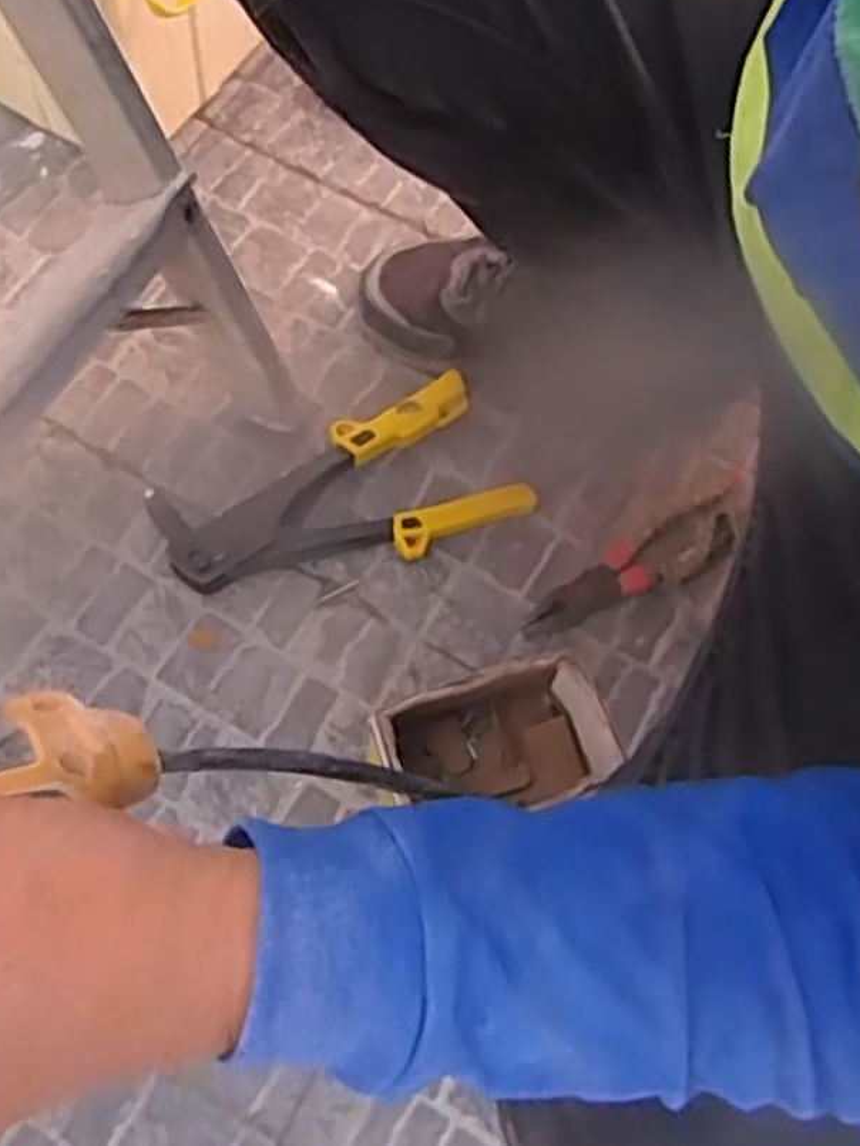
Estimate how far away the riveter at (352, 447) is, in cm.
74.5
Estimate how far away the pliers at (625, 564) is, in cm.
73.8
